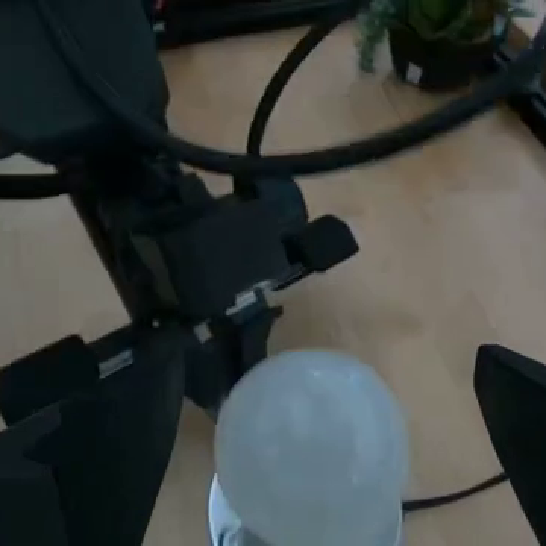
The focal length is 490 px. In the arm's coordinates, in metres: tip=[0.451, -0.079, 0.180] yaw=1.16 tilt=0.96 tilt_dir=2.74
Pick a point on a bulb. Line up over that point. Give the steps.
Bulb: pixel (311, 442)
Spot straight below the gripper: (320, 414)
Gap right in the image ~ -0.004 m
Gap up in the image ~ -0.007 m
Image right, in the arm's axes = (cos(yaw), sin(yaw)) = (cos(1.16), sin(1.16)) = (0.399, 0.917)
Image up, in the arm's axes = (-sin(yaw), cos(yaw)) = (-0.917, 0.399)
Move = gap right * image right + gap up * image up = -0.004 * (0.399, 0.917) + (-0.007) * (-0.917, 0.399) = (0.005, -0.006) m
Target = tip + move = (0.451, -0.079) + (0.005, -0.006) = (0.456, -0.085) m
Distance to move = sqrt(0.005**2 + (-0.006)**2) = 0.008 m
Already lined up (within 0.02 m)? 0.008 < 0.02, so yes
